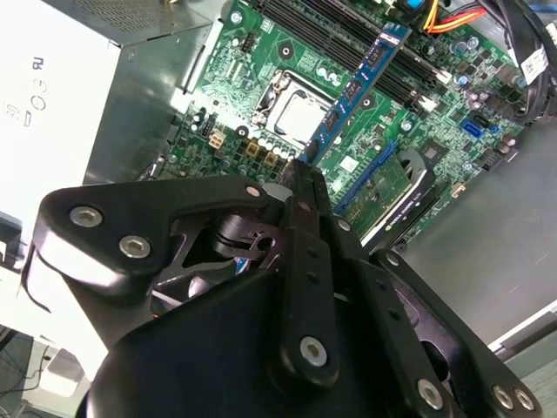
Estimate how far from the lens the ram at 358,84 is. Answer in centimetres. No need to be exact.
17 cm
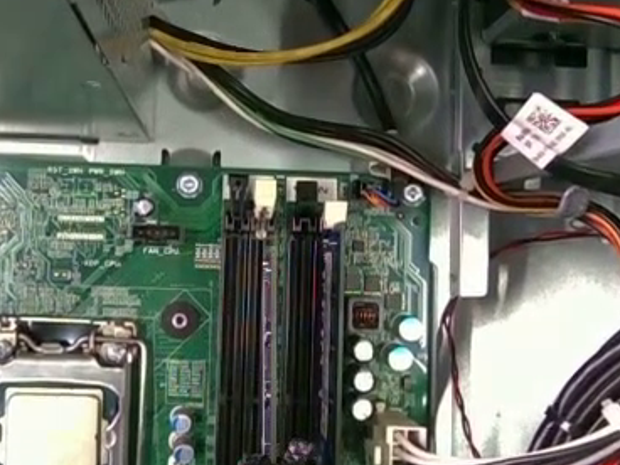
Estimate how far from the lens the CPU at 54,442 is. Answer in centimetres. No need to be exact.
20 cm
